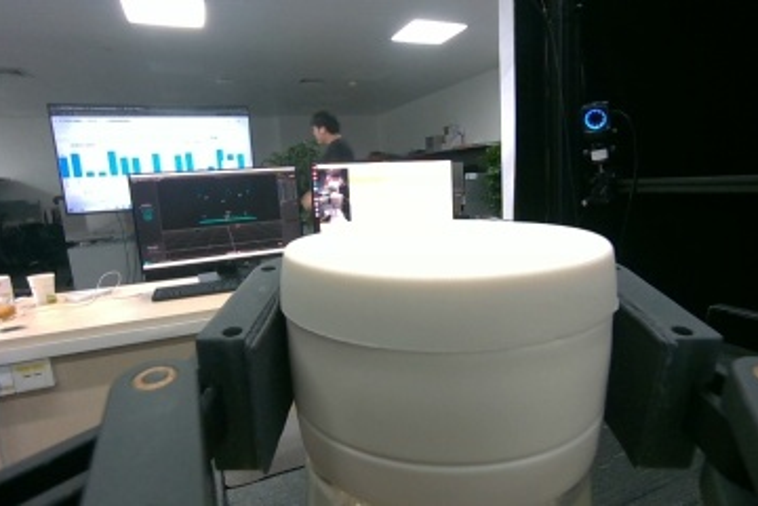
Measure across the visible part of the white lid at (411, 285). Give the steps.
True span: about 5.5 cm
Edge pixels: (281, 285), (615, 285)
Apparent span = 615 - 281 = 334 px
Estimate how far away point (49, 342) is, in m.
1.152
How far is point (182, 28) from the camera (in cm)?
345.6
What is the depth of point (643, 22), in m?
1.049
